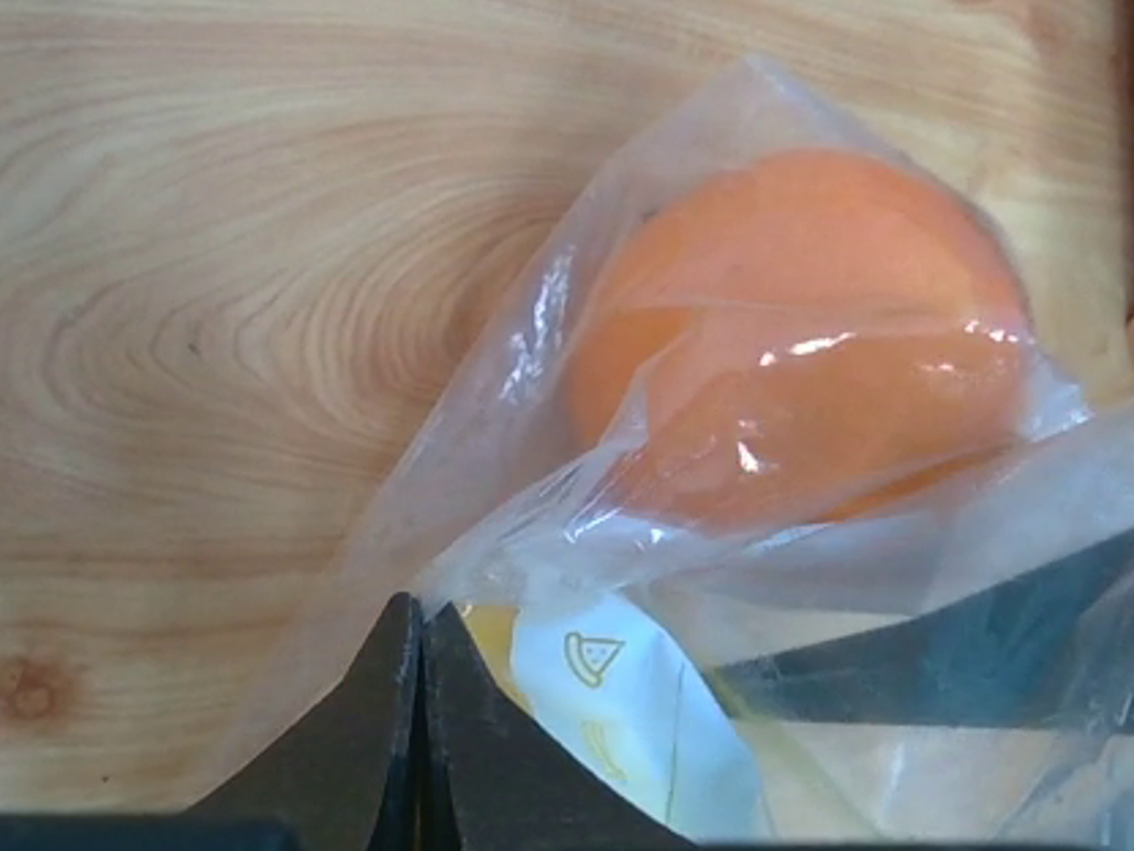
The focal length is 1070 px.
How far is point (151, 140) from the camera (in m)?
0.16
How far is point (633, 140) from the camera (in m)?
0.21
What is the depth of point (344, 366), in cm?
18.0
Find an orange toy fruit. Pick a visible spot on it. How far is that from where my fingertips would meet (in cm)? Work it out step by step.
Where the fingertips would meet: at (419, 629), depth: about 14.9 cm
Orange toy fruit: at (810, 331), depth: about 18.9 cm
Forward = object depth - fingertip depth = 18.9 - 14.9 = 4.0 cm
Right of the fingertips: about 7.0 cm
Down from the fingertips: about -4.7 cm
Total distance = sqrt(forward^2 + right^2 + down^2) = sqrt(4.0^2 + 7.0^2 + (-4.7)^2) = 9.3 cm
